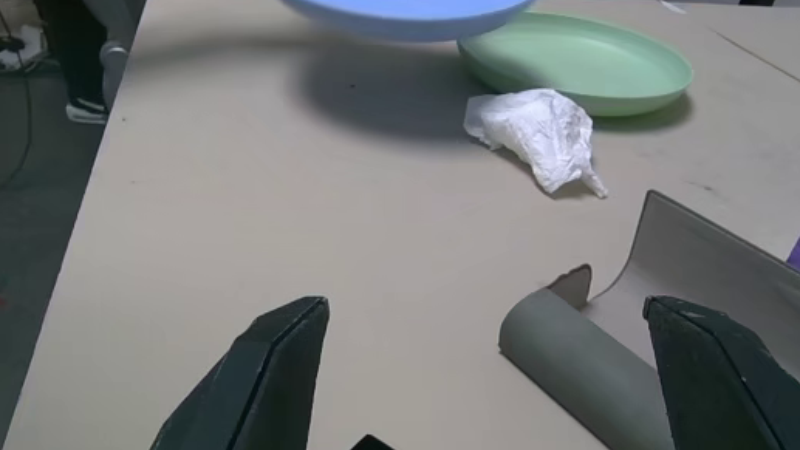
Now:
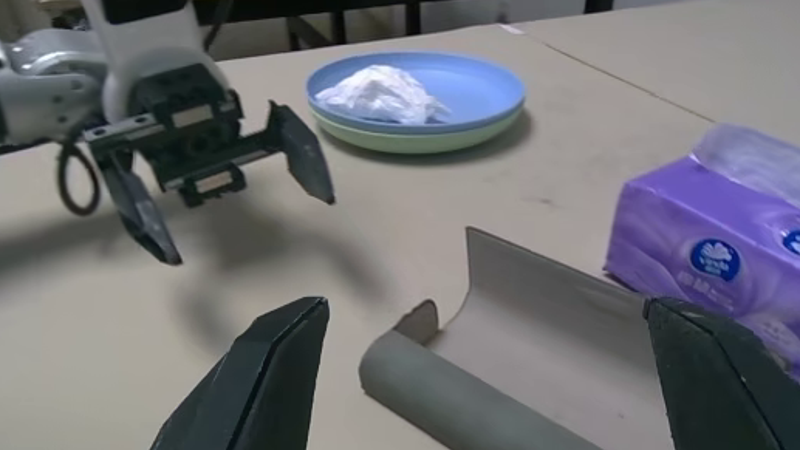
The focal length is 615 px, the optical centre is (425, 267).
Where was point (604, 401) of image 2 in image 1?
hidden
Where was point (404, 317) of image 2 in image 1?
[560, 278]
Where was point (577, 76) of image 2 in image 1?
[745, 66]
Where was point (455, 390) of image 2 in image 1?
[617, 369]
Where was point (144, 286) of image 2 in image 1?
[272, 192]
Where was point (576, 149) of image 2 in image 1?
[743, 141]
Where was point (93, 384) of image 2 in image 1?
[212, 280]
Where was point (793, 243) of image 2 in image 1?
out of view
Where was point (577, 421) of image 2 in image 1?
hidden
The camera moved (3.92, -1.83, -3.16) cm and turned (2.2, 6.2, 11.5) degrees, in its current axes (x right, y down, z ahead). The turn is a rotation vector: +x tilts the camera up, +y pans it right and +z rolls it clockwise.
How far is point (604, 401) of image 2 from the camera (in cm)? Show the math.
Same point in image 1: hidden, so can't triangulate
Estimated depth ≈ 28.3 cm
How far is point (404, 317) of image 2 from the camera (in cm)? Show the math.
Same point in image 1: (560, 278)
Lens distortion: small
Corrected for the turn = (560, 278) rotated by (-2.2, -6.2, -11.5) degrees = (494, 281)
Disparity in x = 494 − 404 = 90 px
Pixels from centre = 494 − 425 = 69 px
Depth = (focal length × move right − pixels from centre × move ahead) / disparity = (615 × 3.92 − 69 × (-3.16)) / 90 = (2410.8 − (-218.04)) / 90 = 2628.84 / 90 = 29.2 cm
